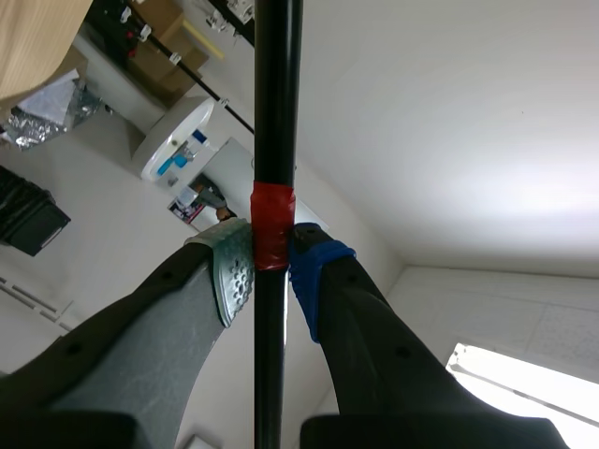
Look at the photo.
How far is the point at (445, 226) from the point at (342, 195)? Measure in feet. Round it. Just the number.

3

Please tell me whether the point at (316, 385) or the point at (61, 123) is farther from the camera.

point at (316, 385)

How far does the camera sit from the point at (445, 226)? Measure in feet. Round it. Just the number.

7

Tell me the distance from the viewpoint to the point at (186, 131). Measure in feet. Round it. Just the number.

7

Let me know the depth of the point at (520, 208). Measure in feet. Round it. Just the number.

5

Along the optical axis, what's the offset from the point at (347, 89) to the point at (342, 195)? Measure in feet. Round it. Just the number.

3

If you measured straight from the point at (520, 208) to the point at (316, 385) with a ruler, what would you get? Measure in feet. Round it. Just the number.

6

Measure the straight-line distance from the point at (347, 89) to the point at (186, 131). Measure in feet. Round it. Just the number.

3

